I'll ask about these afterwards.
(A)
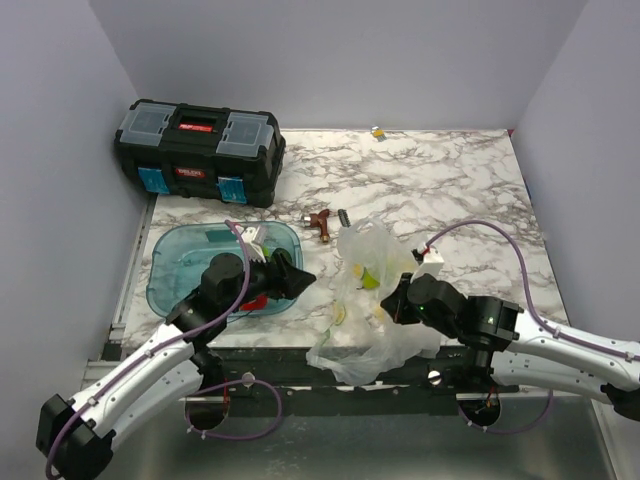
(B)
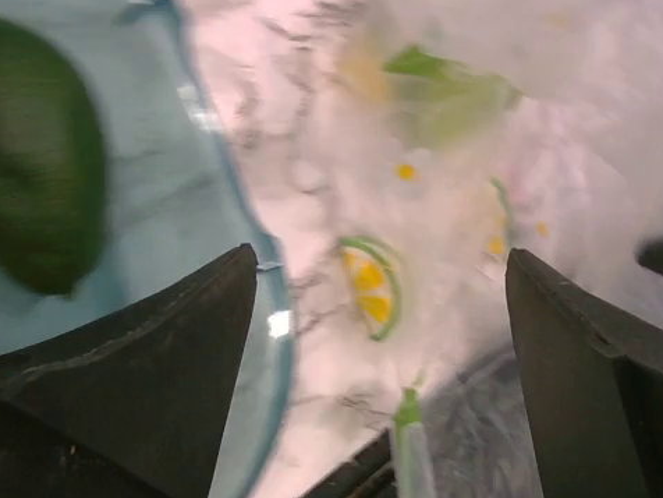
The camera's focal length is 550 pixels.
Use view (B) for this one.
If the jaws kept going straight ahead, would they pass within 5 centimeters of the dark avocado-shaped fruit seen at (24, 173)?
no
